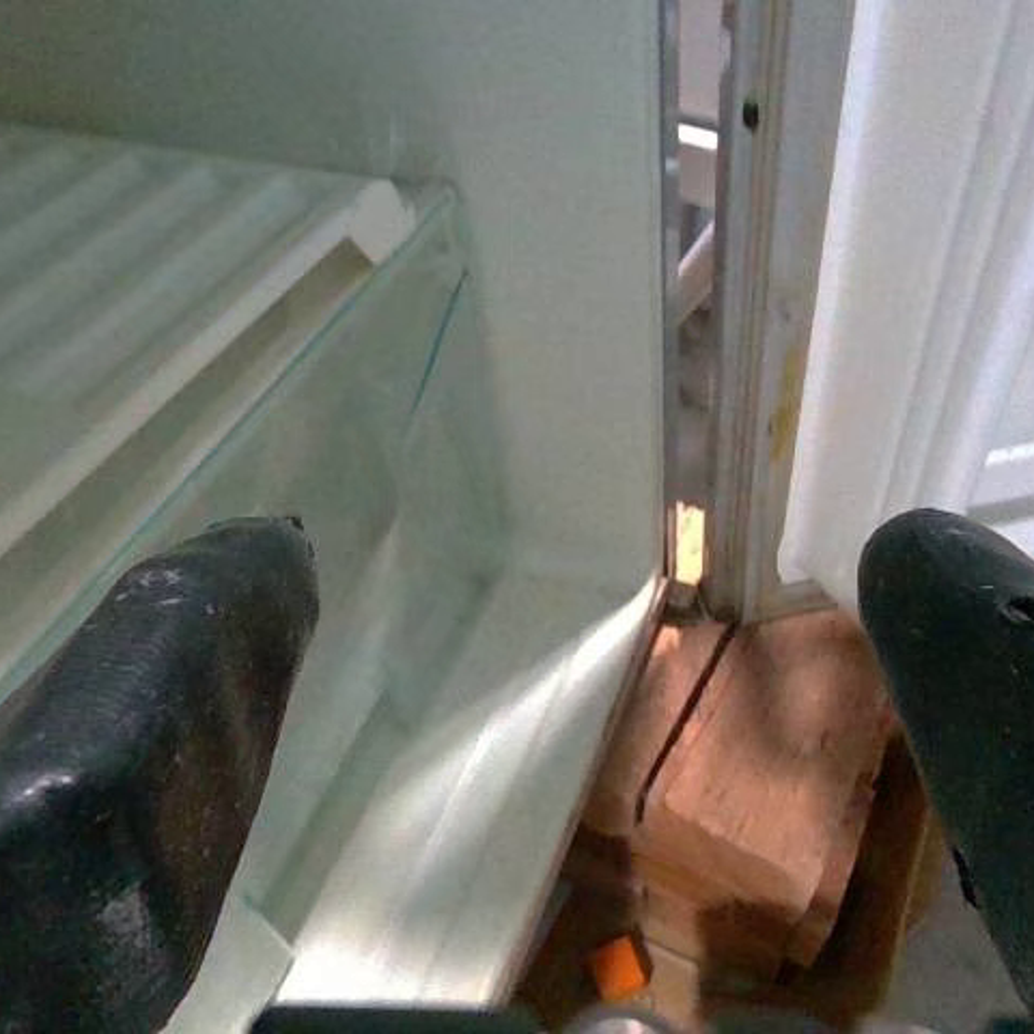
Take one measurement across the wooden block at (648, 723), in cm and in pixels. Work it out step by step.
Physical size: about 13.4 cm
Edge pixels: (599, 830), (695, 625)
Size in the image = sqrt((695 - 599)^2 + (830 - 625)^2) = 226 px
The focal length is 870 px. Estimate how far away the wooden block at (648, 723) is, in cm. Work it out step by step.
Distance from the camera = focal length * physical size / size in the image = 870 * 13.4 / 226 = 51.6 cm
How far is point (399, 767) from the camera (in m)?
0.428
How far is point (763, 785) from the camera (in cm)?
47.2
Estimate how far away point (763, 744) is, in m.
0.490
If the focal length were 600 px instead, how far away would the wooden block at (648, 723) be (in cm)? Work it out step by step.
Distance from the camera = focal length * physical size / size in the image = 600 * 13.4 / 226 = 35.6 cm
